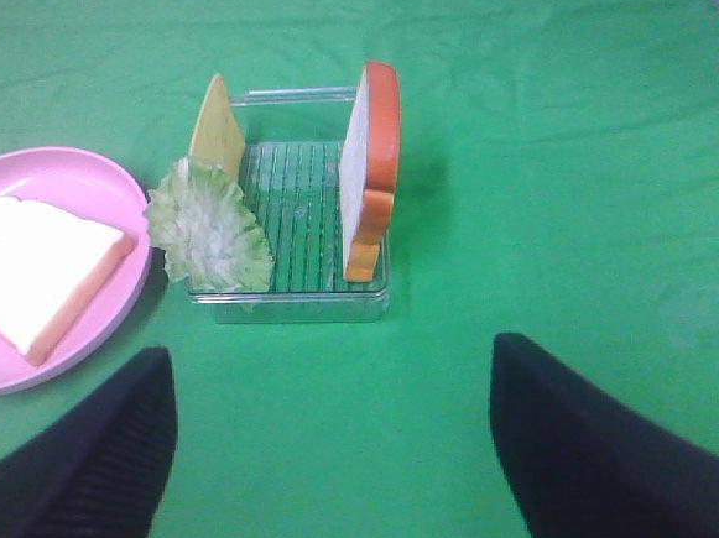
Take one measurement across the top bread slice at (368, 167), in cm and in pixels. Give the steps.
Real size: about 14.8 cm
Edges: (359, 281), (377, 62)
Apparent size = sqrt((377 - 359)^2 + (281 - 62)^2) = 220 px
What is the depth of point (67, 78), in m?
0.605
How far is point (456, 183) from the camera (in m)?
0.488
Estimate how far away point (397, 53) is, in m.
0.587
